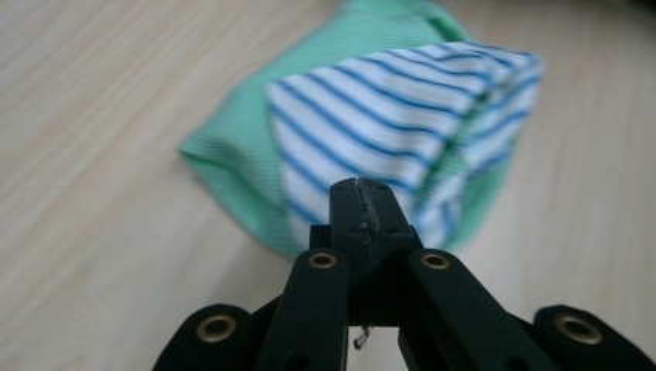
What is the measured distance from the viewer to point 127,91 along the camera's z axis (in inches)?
7.10

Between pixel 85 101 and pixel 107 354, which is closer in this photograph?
pixel 107 354

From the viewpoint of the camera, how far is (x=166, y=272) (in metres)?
0.147

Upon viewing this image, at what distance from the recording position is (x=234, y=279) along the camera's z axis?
14.9cm

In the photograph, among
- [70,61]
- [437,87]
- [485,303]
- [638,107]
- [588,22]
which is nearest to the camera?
[485,303]

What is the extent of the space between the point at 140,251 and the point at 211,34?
0.132 m

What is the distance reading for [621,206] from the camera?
0.186m

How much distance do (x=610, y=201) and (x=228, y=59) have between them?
0.760ft

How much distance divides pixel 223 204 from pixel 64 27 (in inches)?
5.83

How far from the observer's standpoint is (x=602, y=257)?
17.3 centimetres

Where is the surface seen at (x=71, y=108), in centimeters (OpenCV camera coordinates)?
(-13.3, -4.0, 17.3)

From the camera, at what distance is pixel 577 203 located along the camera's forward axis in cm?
18.3

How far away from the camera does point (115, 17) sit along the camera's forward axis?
0.655ft

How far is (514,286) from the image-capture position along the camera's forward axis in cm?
16.1

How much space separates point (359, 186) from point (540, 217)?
12.9 centimetres

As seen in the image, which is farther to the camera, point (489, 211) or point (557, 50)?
point (557, 50)

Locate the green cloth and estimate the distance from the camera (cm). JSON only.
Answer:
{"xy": [248, 146], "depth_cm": 13.7}

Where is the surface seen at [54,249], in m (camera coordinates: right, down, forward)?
(-0.120, 0.028, 0.146)

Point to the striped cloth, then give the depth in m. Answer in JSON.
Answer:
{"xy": [395, 116], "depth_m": 0.157}
